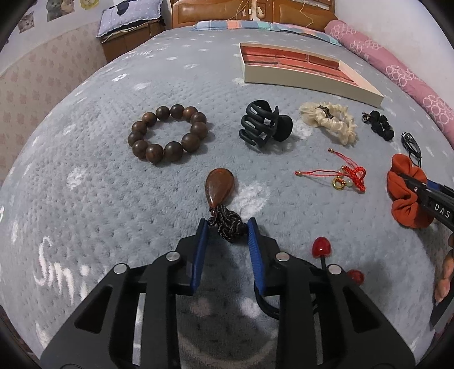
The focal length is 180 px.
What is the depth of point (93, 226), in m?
0.118
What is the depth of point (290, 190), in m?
0.146
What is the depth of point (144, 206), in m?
0.133
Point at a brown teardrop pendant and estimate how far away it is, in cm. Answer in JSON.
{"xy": [219, 186], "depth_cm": 13.9}
